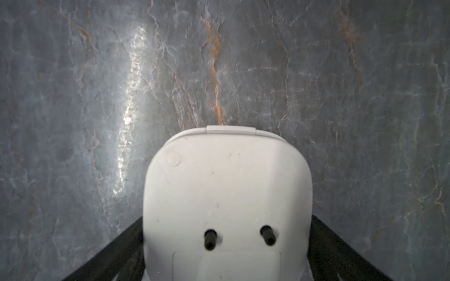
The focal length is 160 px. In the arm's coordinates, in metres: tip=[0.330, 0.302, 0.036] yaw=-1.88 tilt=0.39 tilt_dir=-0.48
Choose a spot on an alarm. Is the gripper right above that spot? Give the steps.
Alarm: pixel (226, 175)
Spot straight below the gripper: (224, 203)
Gap right in the image ≈ -0.002 m
Gap up in the image ≈ 0.035 m
Image right, in the arm's axes = (cos(yaw), sin(yaw)) = (cos(-1.88), sin(-1.88)) = (-0.304, -0.953)
Image up, in the arm's axes = (-sin(yaw), cos(yaw)) = (0.953, -0.304)
Move = gap right · image right + gap up · image up = -0.002 · (-0.304, -0.953) + 0.035 · (0.953, -0.304) = (0.034, -0.009) m
Goal = tip + move = (0.330, 0.302) + (0.034, -0.009) = (0.364, 0.293) m
Distance to move = √(0.034² + (-0.009)²) = 0.035 m
Lined up (within 0.02 m)? 0.035 ≥ 0.02, so no
